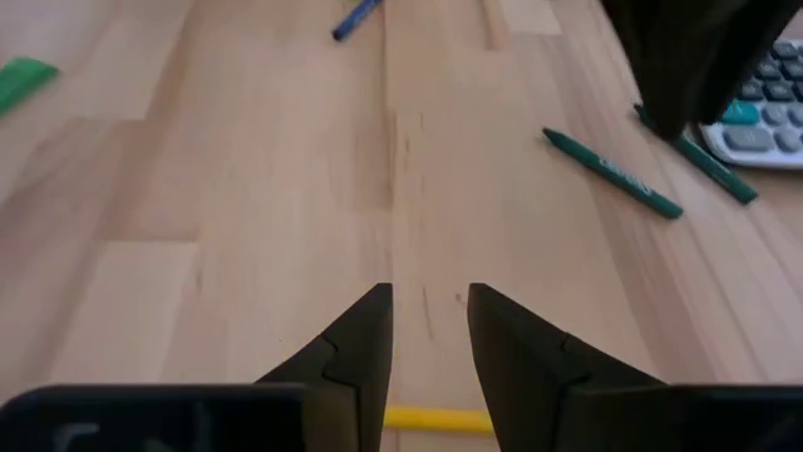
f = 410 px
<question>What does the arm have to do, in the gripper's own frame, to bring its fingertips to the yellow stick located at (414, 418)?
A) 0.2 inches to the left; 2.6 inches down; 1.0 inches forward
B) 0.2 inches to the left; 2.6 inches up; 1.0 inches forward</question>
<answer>A)</answer>
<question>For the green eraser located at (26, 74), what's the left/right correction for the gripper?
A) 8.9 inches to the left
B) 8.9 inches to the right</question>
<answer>A)</answer>
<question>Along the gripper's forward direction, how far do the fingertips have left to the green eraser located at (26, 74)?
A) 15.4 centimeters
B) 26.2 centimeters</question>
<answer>A)</answer>
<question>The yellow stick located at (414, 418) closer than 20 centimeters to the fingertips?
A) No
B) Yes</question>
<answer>B)</answer>
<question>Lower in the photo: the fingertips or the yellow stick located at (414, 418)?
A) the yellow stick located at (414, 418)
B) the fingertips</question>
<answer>A)</answer>
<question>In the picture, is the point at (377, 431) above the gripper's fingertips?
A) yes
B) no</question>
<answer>B)</answer>
